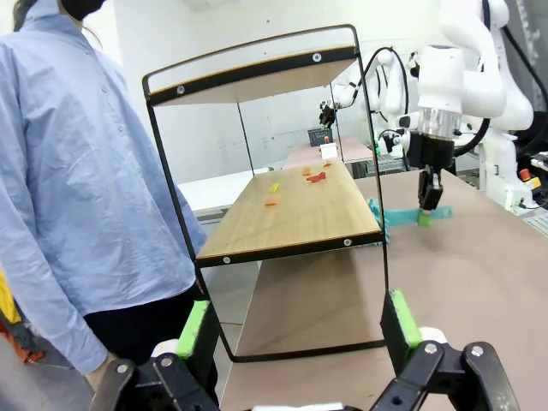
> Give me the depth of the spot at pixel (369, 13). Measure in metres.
2.822 metres
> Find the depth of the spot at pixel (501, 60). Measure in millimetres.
669 millimetres
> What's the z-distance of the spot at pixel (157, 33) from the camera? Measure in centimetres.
207.5 centimetres
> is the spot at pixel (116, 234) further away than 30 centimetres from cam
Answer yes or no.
Yes
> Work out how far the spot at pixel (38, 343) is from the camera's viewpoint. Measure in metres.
1.593 metres
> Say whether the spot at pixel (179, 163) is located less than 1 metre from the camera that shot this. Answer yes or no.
No
